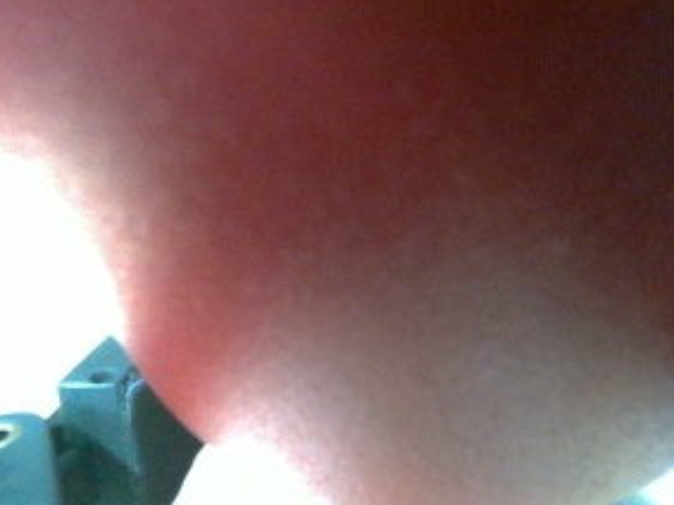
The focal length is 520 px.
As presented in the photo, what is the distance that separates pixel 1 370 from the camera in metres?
0.19

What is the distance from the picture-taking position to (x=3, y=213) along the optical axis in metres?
0.25

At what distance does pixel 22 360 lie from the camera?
0.19 meters

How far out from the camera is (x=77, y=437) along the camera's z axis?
0.07m

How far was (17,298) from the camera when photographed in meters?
0.21

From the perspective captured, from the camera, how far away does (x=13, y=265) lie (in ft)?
0.74

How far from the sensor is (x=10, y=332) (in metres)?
0.20

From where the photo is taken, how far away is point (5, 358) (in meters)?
0.19
